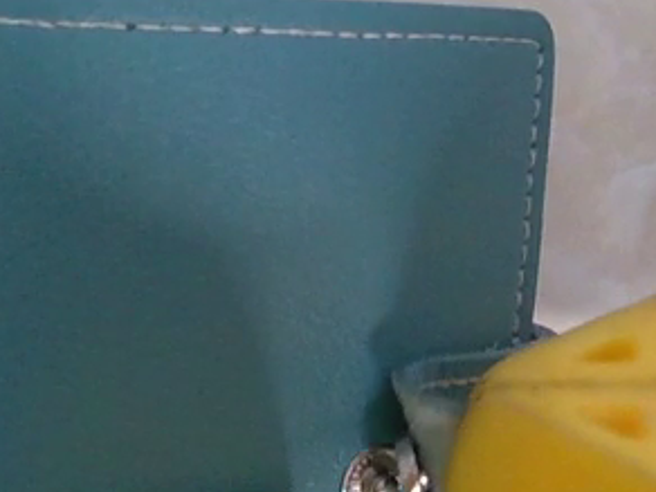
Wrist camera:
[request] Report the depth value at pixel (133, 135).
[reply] That's 7.8 centimetres.
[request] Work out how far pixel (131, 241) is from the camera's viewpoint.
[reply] Roughly 8.0 centimetres from the viewpoint.
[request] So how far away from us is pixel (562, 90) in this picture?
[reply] Close to 13.6 centimetres.
